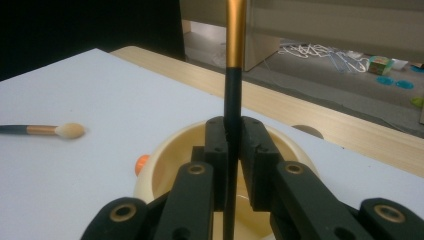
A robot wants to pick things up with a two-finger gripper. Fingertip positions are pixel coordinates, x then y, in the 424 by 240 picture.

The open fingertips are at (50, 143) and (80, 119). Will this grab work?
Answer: Yes

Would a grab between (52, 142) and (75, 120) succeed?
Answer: Yes

